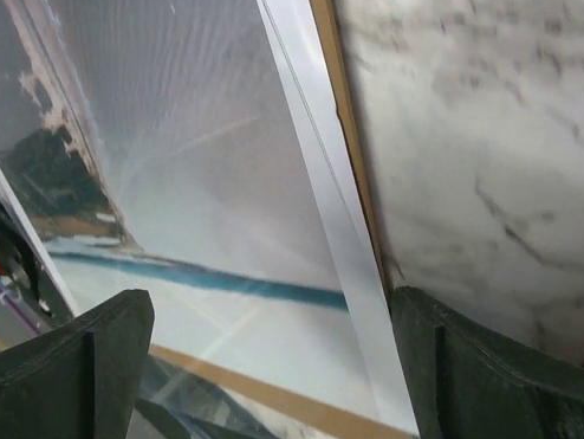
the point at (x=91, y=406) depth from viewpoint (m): 0.100
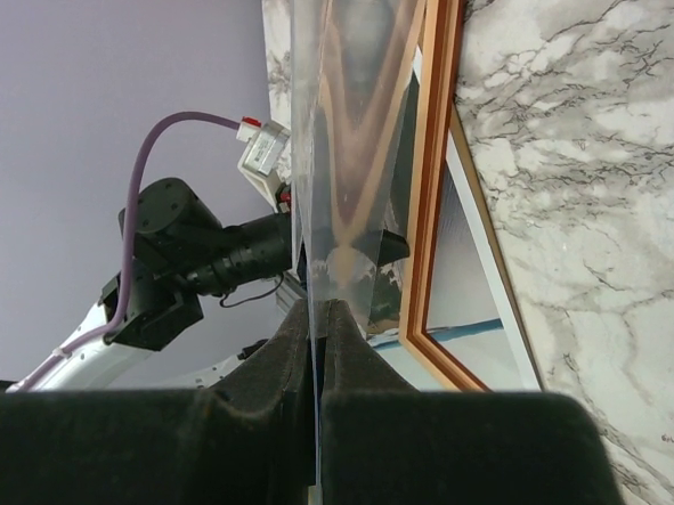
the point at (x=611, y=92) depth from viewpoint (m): 0.254
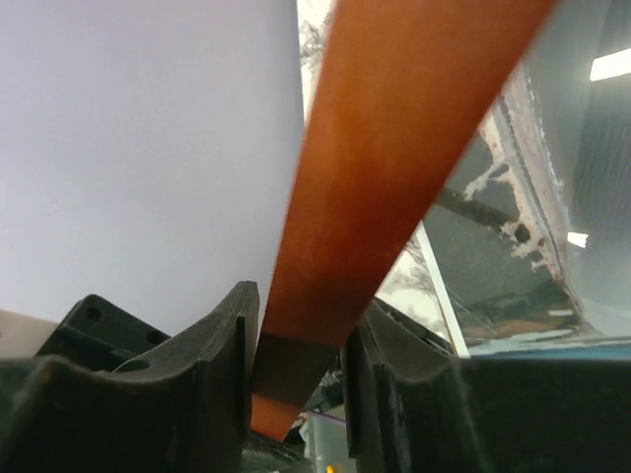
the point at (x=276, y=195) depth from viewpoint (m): 0.730
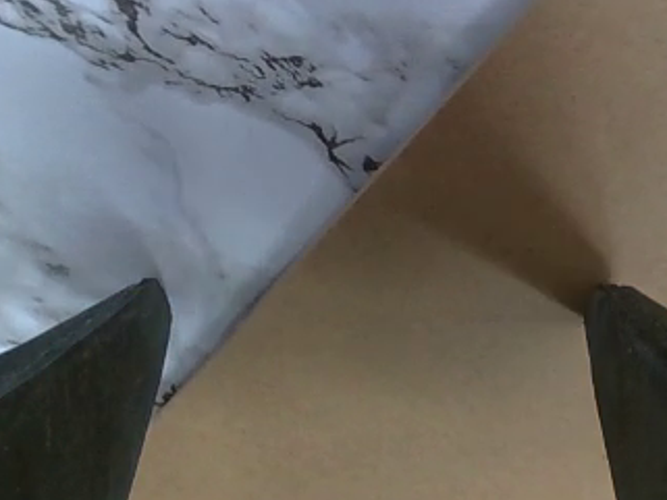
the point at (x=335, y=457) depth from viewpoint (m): 0.178
